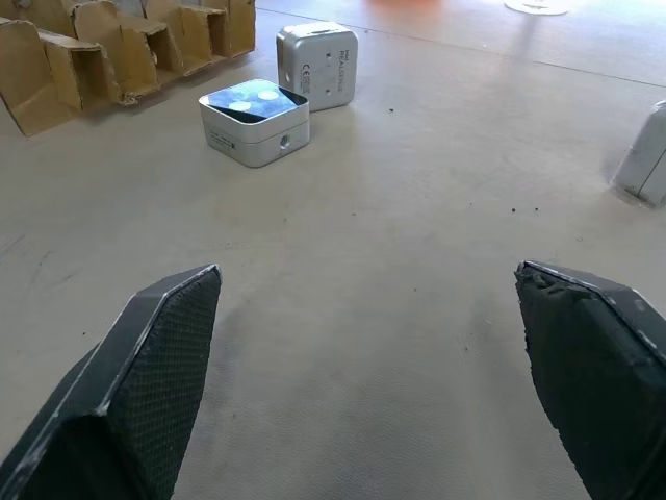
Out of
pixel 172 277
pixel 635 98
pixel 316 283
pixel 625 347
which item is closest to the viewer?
pixel 625 347

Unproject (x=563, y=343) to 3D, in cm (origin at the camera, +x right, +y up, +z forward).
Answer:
(4.5, -1.8, 7.8)

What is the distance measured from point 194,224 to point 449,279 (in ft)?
0.329

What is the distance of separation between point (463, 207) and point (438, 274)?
0.142 ft

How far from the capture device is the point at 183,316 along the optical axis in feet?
0.261

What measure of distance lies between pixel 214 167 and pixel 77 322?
3.77 inches

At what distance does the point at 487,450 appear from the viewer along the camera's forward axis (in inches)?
3.80

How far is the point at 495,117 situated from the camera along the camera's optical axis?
9.18 inches

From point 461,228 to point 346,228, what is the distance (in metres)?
0.045

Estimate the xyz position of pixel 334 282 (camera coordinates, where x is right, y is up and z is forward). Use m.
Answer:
(0.002, -0.011, 0.140)

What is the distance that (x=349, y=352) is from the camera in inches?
4.70

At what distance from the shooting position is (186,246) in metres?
0.155

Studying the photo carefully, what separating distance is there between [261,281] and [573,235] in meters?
0.120

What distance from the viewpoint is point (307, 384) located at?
0.371 feet

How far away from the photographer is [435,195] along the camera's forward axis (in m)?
0.177

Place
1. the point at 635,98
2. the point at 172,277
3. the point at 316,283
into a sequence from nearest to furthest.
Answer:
the point at 172,277
the point at 316,283
the point at 635,98

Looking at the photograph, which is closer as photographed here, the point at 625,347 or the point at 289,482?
the point at 625,347

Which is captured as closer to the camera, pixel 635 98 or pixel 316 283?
pixel 316 283

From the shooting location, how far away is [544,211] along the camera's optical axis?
168mm

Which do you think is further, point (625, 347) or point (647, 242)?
point (647, 242)

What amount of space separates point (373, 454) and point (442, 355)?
3.4 cm

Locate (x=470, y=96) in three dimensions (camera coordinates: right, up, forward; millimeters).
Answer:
(90, 96, 256)

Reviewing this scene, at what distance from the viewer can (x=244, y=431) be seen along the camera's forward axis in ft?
0.342
